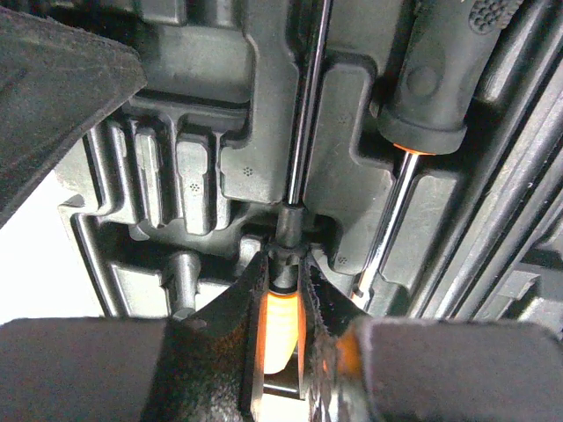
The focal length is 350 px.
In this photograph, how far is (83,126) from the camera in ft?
0.308

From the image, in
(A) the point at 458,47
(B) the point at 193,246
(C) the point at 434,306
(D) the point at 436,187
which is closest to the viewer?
(A) the point at 458,47

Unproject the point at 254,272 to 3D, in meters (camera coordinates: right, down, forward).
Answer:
(-0.010, 0.019, 0.112)

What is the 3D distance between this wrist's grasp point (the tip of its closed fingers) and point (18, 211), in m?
0.122

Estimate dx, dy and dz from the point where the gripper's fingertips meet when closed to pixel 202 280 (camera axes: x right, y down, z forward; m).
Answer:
(-0.035, 0.010, 0.001)

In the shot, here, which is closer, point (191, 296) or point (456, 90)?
point (456, 90)

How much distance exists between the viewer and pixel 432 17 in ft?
0.244

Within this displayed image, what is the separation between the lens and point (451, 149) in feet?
0.285

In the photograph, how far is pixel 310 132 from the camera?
101 mm

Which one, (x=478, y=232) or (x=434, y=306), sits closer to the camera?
(x=478, y=232)

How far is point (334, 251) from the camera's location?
0.123m

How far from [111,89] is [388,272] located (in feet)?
0.345

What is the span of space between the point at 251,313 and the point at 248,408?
20 mm

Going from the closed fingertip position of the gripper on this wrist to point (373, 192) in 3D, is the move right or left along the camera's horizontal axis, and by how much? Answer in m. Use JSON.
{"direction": "right", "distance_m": 0.028}

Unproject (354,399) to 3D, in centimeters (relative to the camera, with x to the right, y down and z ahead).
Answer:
(0.8, 2.2, 4.0)

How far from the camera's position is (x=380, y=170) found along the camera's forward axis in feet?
0.333

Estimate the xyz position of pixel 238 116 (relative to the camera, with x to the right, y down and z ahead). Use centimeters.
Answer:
(-1.5, -3.1, 11.0)

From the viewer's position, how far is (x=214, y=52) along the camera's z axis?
0.102 metres

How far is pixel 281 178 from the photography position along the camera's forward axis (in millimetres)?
109

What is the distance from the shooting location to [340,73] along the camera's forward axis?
89mm

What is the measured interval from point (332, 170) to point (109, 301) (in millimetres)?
123

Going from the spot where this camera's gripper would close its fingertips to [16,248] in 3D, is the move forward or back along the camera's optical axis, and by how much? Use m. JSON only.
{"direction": "forward", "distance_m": 0.022}

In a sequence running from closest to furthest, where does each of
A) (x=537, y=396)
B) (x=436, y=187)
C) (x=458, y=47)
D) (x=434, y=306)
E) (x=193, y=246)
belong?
1. (x=537, y=396)
2. (x=458, y=47)
3. (x=436, y=187)
4. (x=434, y=306)
5. (x=193, y=246)

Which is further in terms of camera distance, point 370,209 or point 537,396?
point 370,209

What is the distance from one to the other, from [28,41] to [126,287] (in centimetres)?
10.9

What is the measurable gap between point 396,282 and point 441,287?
0.053 feet

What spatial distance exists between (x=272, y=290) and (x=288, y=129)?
0.064 meters
